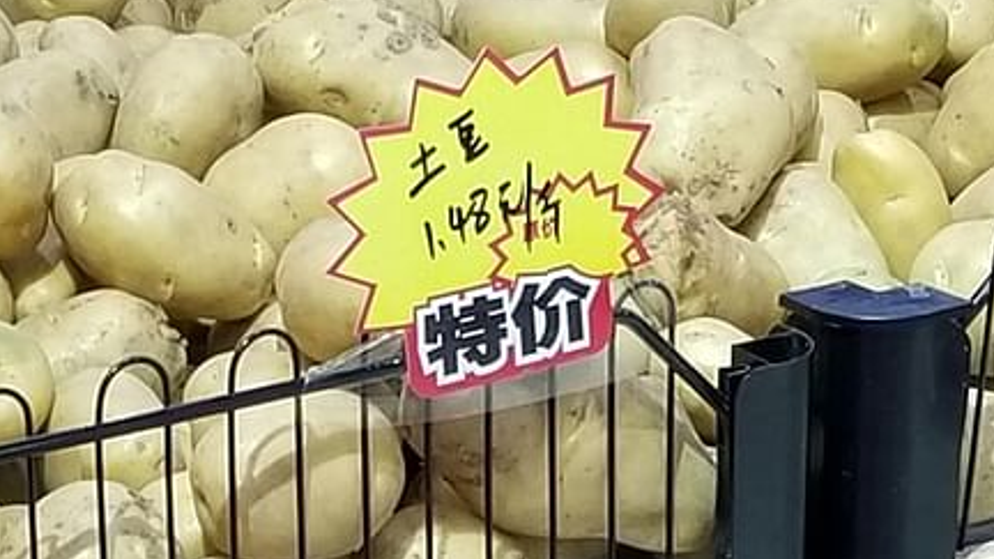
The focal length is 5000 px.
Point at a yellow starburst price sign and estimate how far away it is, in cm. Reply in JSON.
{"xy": [498, 224], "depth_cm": 181.4}
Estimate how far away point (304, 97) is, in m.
2.13
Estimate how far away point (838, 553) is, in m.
1.89
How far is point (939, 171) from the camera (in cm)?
217.7
